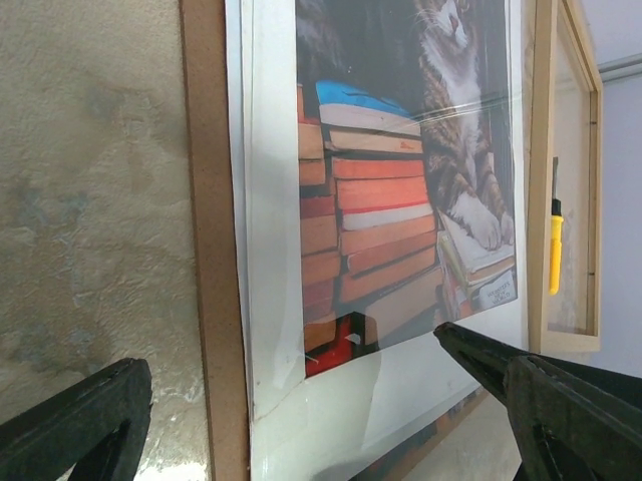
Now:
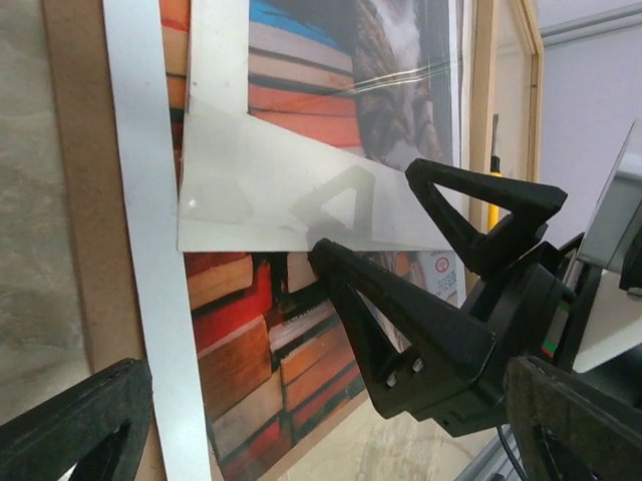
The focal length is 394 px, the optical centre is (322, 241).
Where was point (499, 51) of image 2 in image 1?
[556, 94]
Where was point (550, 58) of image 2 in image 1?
[609, 93]
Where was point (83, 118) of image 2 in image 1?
[210, 202]
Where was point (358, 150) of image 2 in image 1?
[426, 207]
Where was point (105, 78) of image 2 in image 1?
[227, 167]
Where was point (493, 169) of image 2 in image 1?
[554, 213]
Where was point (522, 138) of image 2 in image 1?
[582, 177]
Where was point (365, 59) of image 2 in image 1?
[431, 122]
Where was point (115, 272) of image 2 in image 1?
[228, 330]
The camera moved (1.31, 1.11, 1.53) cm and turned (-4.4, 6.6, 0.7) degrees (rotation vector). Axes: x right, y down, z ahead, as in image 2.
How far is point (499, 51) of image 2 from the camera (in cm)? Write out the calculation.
In image 1: (556, 94)
Lens distortion: small
With the camera's turn undone = (556, 94) rotated by (4.4, -6.6, -0.7) degrees = (503, 66)
Parallax in y = 66 - 51 = 15 px
Pixels from centre = 66 - 241 = -175 px
Depth = (focal length * move down - pixels from centre * move ahead) / parallax = (394 * 1.11 - (-175) * 1.53) / 15 = (437.34 - (-267.75)) / 15 = 705.09 / 15 = 47.0 cm
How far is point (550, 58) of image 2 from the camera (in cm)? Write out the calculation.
In image 1: (609, 93)
Lens distortion: small
With the camera's turn undone = (609, 93) rotated by (4.4, -6.6, -0.7) degrees = (550, 67)
Parallax in y = 67 - 58 = 9 px, too small to triangulate
Depth by eye ≈ 74.9 cm
